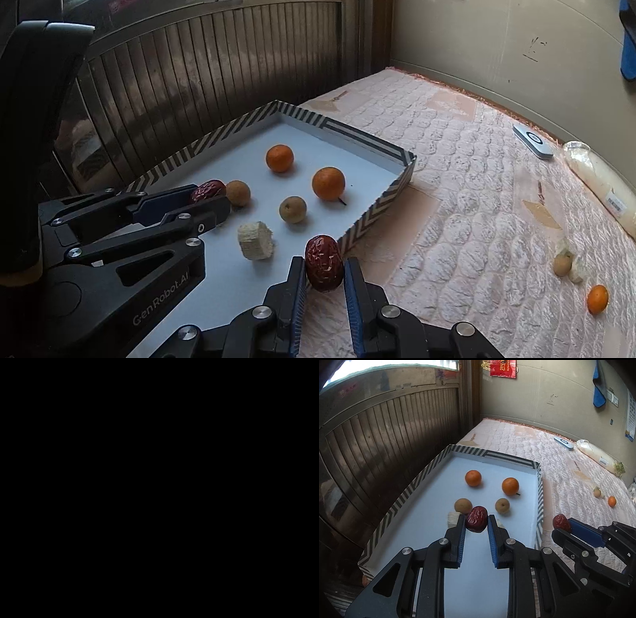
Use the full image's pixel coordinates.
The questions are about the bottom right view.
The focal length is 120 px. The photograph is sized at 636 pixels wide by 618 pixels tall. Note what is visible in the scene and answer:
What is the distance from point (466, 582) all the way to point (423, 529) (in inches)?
4.20

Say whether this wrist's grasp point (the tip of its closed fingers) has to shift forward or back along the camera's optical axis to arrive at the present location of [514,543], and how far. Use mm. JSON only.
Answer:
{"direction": "back", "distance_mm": 54}

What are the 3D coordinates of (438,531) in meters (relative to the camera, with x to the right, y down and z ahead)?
(-0.059, 0.066, 0.176)

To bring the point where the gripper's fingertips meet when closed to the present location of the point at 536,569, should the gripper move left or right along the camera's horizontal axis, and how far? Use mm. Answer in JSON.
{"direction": "right", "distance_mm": 41}

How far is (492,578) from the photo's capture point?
129 mm

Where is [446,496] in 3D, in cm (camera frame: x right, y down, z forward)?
(-5.4, 1.3, 22.3)

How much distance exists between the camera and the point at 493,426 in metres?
0.496

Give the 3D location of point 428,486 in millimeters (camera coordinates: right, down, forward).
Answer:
(-98, -8, 239)

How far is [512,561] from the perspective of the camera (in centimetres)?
6.2

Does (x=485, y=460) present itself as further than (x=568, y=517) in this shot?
Yes

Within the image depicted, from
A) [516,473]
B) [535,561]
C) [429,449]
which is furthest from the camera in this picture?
[429,449]

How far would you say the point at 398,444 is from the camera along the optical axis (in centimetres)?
27.2

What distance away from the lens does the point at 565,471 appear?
28.7 cm

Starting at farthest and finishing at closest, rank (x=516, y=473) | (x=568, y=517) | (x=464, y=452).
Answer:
(x=464, y=452) → (x=516, y=473) → (x=568, y=517)

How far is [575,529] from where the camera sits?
0.320 feet

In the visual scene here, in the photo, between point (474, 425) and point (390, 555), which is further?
point (474, 425)

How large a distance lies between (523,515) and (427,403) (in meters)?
0.440

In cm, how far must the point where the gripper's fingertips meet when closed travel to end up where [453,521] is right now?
4.3

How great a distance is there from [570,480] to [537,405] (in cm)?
60.7

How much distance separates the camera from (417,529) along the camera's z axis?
0.176 meters

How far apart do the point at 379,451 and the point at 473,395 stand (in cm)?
62.5

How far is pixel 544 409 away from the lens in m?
0.563

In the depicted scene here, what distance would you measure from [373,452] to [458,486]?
0.721ft

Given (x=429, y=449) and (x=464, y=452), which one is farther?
(x=429, y=449)

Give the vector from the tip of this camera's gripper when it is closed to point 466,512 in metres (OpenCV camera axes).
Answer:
(-0.015, 0.000, 0.056)

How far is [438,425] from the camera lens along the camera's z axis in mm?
426

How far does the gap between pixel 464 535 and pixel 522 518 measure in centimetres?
12.6
